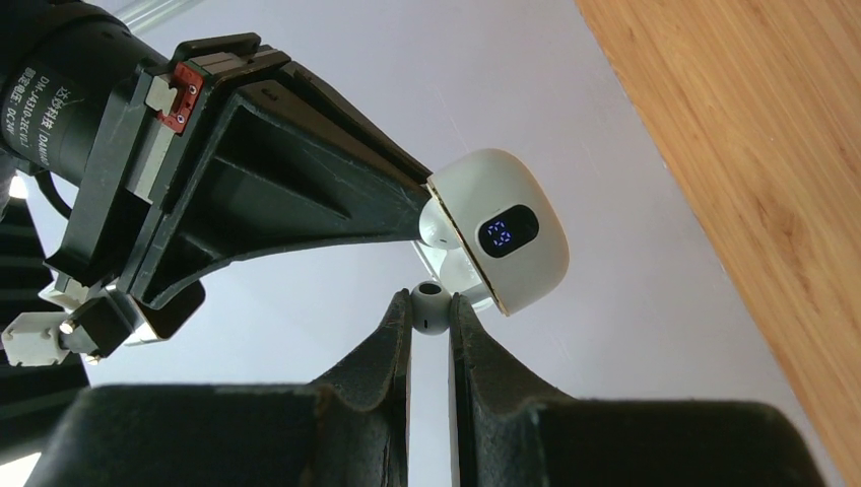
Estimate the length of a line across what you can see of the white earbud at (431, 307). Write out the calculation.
True span ≈ 1.7 cm
Endpoints: (431, 282), (431, 335)
Apparent span = 335 − 282 = 53 px
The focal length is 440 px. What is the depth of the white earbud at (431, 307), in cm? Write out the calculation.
Distance = focal length × true span / apparent span = 440 × 1.7 / 53 = 14.1 cm
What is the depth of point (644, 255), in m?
0.60
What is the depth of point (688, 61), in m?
0.45
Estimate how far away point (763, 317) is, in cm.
54.0
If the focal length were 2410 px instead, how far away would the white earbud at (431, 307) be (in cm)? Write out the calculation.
Distance = focal length × true span / apparent span = 2410 × 1.7 / 53 = 77.3 cm
